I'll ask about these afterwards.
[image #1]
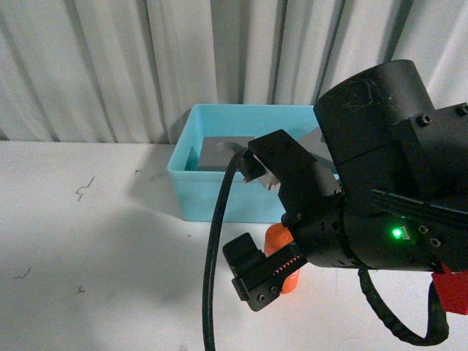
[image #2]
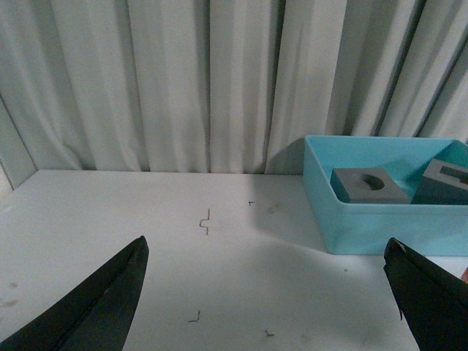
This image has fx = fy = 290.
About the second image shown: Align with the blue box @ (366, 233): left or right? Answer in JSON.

{"estimate": "right"}

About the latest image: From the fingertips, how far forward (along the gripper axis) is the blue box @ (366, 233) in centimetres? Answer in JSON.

{"estimate_cm": 24.3}

